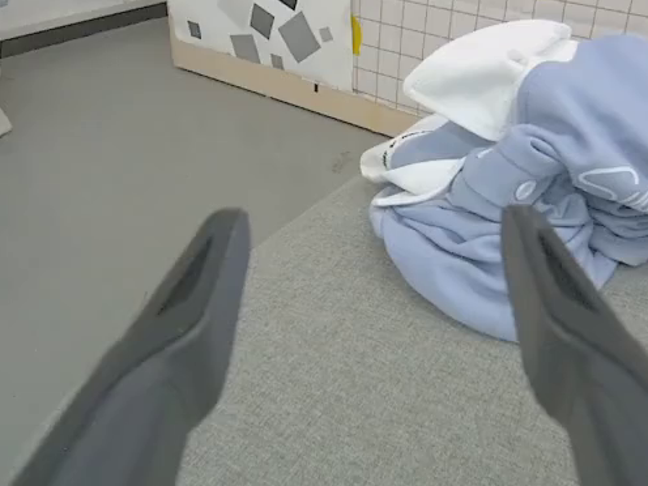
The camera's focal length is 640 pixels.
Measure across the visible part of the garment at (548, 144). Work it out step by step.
Actual size ≈ 15.0 cm
Endpoints: (498, 26), (606, 280)
Size in the image = √((606 − 498)² + (280 − 26)²) = 276 px
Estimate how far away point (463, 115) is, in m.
0.352
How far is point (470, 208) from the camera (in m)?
0.320
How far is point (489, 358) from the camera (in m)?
0.293
